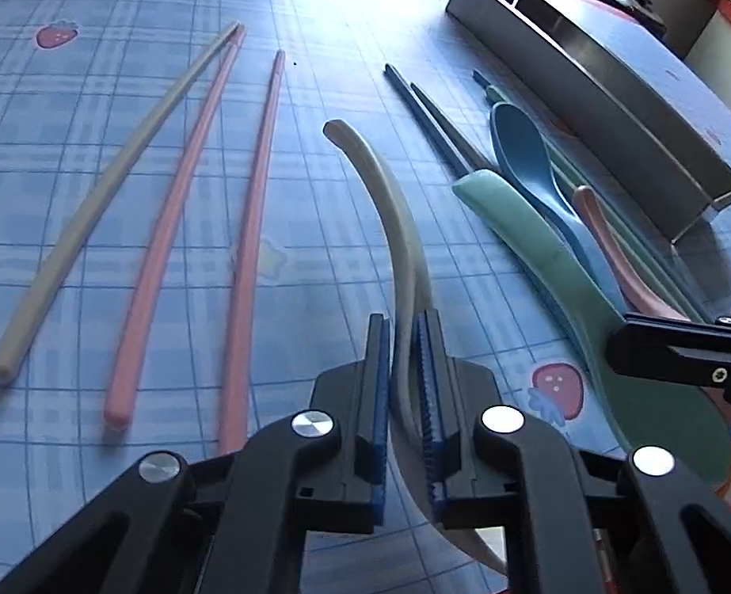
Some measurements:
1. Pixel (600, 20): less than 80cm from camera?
Yes
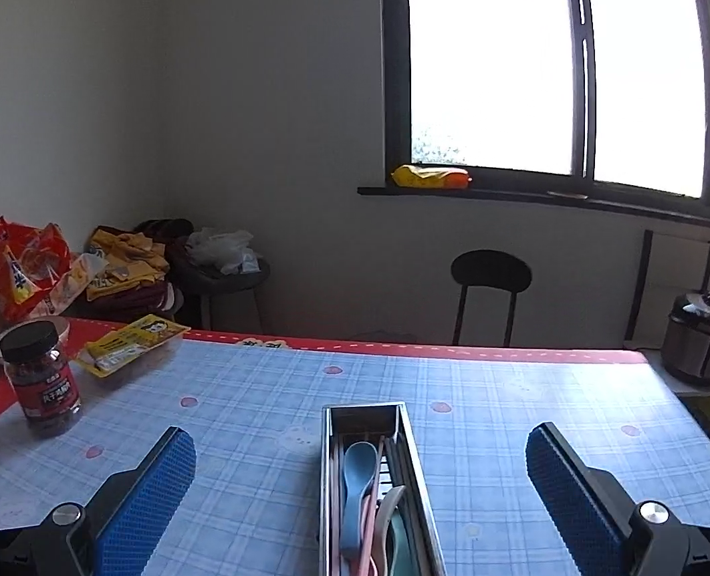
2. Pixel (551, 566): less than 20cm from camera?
No
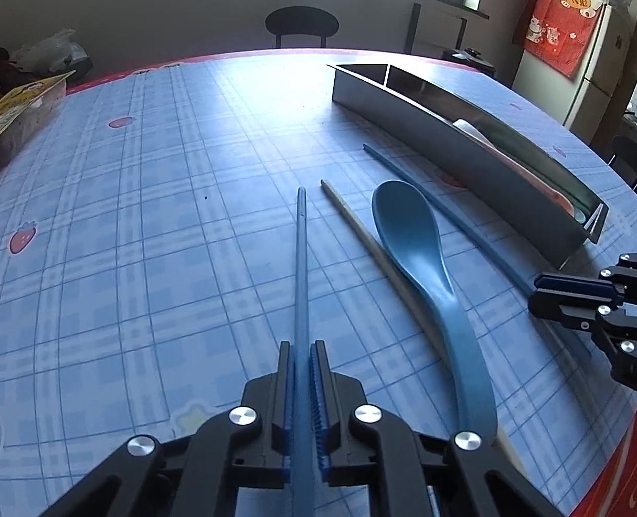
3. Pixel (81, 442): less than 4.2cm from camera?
No
